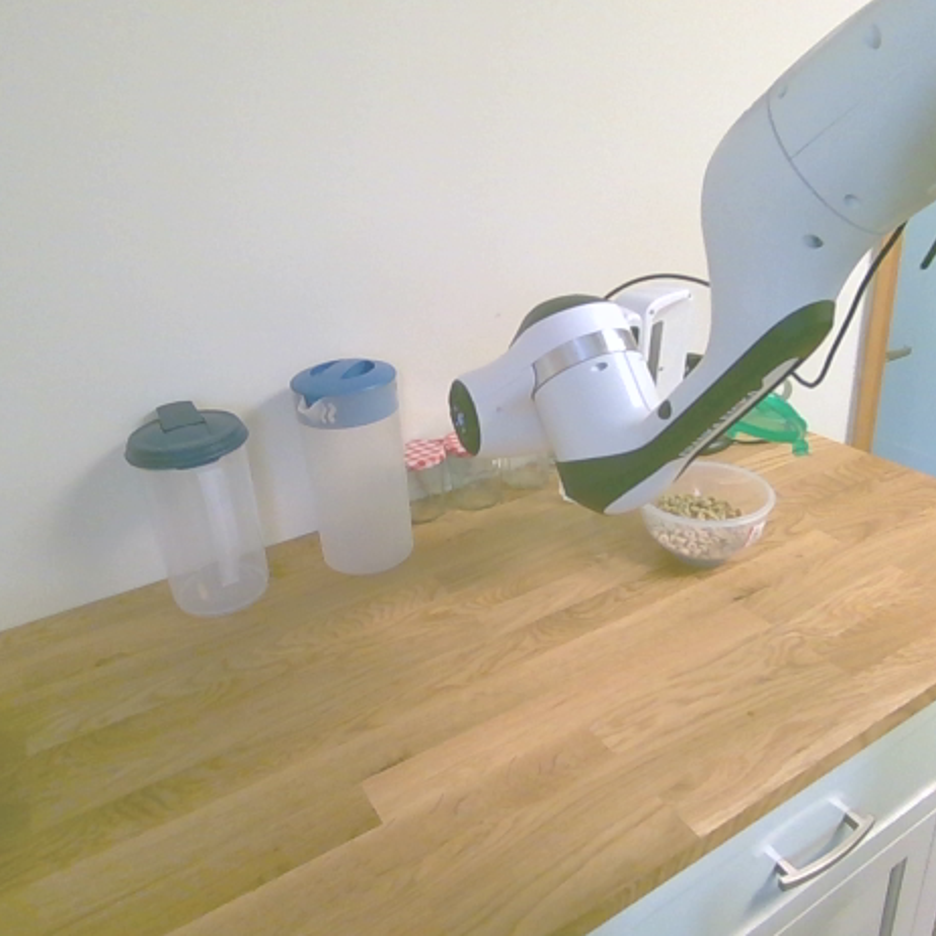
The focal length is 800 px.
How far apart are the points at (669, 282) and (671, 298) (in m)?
0.022
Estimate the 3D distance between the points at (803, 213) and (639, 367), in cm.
20.9
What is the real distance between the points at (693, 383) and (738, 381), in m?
0.034
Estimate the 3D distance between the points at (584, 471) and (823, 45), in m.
0.316
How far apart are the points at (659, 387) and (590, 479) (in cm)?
23.0
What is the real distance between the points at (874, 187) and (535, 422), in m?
0.338
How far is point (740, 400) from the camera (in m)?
0.529
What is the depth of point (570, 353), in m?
0.624
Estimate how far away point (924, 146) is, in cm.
39.6
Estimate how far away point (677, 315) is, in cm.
77.9
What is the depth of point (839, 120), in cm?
40.8
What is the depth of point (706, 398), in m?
0.533
